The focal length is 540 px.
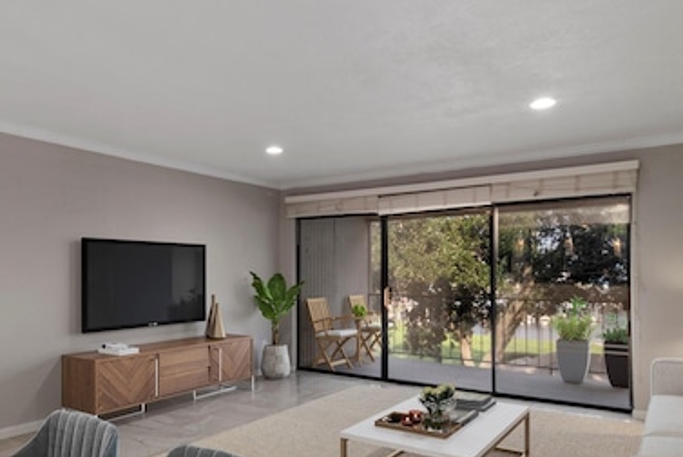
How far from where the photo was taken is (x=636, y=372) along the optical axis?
538 centimetres

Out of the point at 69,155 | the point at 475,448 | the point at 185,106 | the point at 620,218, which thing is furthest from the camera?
the point at 620,218

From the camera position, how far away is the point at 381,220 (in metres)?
6.91

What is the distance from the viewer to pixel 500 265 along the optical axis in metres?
6.11

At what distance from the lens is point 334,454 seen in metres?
3.92

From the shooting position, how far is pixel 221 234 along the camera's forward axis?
249 inches

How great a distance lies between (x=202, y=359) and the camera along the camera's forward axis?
5.29m

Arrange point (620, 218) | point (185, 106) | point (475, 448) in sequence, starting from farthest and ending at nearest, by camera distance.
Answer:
point (620, 218) > point (185, 106) > point (475, 448)

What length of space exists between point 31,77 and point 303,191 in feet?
14.3

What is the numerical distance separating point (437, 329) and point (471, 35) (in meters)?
4.21

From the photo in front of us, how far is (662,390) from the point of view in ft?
13.9

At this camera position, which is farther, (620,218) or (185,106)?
(620,218)

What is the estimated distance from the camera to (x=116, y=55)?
294cm

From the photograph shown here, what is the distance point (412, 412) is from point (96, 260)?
3095 mm

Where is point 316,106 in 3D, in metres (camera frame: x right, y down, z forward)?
(-0.21, -0.87, 4.05)

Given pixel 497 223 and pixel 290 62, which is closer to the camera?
pixel 290 62

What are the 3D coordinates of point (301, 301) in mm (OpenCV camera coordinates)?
(-567, 1005, 7295)

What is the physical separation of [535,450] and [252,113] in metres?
3.29

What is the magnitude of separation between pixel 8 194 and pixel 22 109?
0.76 m

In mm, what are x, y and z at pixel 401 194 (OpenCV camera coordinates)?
(633, -360, 6468)

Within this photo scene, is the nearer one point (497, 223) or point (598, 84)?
point (598, 84)

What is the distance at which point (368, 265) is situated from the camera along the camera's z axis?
7025 millimetres

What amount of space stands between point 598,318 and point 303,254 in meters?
3.43
